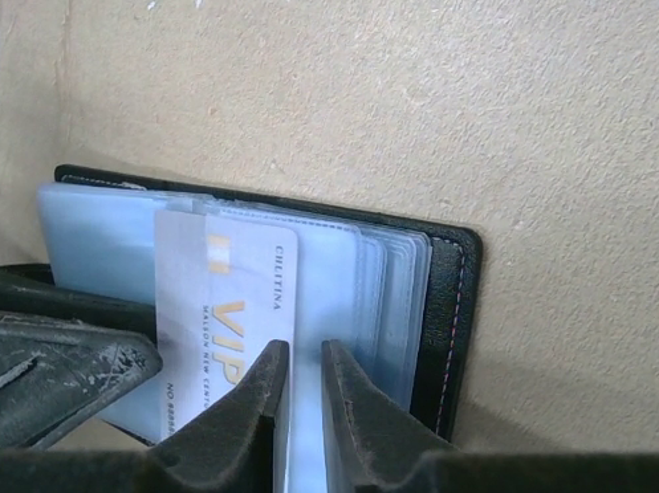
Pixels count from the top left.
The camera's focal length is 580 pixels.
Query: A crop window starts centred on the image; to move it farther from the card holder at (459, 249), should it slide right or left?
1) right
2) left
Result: 2
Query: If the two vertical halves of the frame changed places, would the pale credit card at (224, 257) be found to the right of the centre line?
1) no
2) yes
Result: 2
